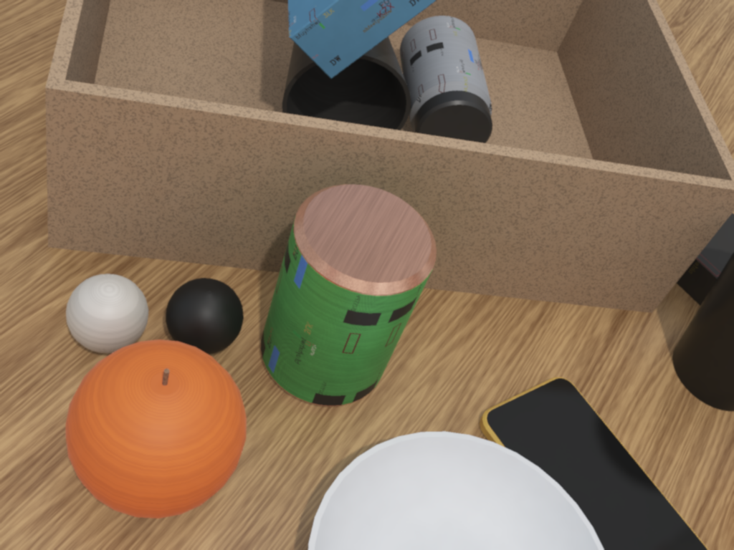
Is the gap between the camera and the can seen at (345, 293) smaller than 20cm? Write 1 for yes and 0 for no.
0
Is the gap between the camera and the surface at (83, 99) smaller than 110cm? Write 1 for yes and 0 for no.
1
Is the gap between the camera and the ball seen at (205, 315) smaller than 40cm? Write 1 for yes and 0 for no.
0
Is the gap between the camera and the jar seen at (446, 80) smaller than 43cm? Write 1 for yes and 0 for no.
0
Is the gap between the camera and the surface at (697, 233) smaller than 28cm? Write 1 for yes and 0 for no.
0
